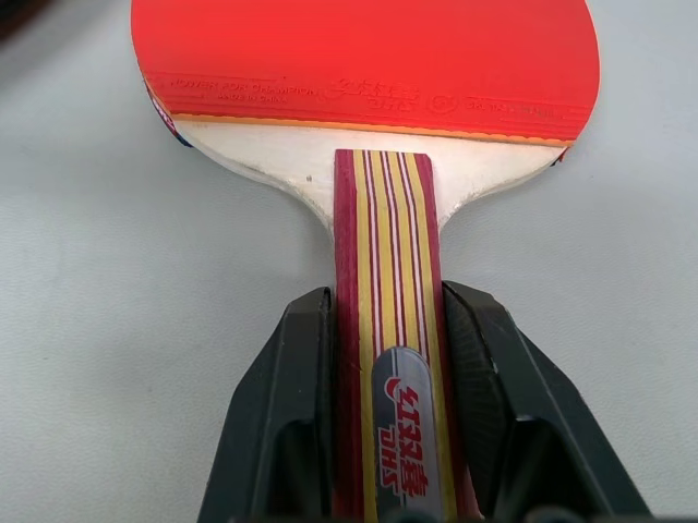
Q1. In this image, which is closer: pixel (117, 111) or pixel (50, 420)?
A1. Pixel (50, 420).

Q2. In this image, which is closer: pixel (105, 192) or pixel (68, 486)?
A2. Pixel (68, 486).

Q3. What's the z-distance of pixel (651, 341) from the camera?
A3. 4.5 inches.

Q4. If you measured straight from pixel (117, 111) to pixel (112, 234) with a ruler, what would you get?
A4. 1.5 inches.

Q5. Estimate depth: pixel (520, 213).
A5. 5.0 inches.

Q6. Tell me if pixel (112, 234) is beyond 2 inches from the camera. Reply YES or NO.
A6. YES.

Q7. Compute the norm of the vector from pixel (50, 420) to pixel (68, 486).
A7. 0.6 inches.

